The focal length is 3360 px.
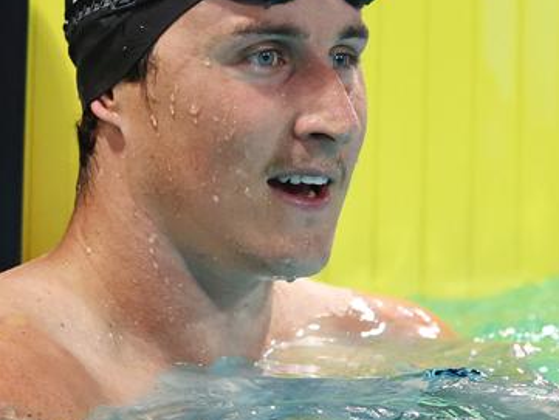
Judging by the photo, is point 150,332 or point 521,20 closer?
point 150,332

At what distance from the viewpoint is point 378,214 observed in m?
10.2

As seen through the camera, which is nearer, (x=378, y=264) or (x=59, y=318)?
(x=59, y=318)

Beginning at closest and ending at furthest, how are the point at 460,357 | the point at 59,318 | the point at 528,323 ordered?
the point at 59,318
the point at 460,357
the point at 528,323

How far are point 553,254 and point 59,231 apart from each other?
4.87ft

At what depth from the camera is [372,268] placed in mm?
10176

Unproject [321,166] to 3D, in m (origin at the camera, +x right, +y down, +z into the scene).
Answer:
(0.08, -0.08, 6.31)

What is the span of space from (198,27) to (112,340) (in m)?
0.62

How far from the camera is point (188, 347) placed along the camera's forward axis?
664 cm

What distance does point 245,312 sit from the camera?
273 inches

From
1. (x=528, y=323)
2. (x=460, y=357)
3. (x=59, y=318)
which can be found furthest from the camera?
(x=528, y=323)

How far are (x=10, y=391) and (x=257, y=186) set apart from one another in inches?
37.2

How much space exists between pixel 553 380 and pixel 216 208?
5.23ft

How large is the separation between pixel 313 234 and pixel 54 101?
12.7 ft

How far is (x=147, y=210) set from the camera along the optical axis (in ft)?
21.5

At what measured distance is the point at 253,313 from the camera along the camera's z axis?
6990 millimetres

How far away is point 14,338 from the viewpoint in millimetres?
5780

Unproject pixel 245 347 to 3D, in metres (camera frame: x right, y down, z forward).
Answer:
(-0.07, 0.28, 6.93)

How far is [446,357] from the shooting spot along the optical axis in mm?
7597

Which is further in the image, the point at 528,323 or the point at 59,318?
the point at 528,323

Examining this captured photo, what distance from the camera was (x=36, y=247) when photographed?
10.1 m

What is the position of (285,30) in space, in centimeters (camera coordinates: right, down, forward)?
(1, -34, 631)

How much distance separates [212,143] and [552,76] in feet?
12.9
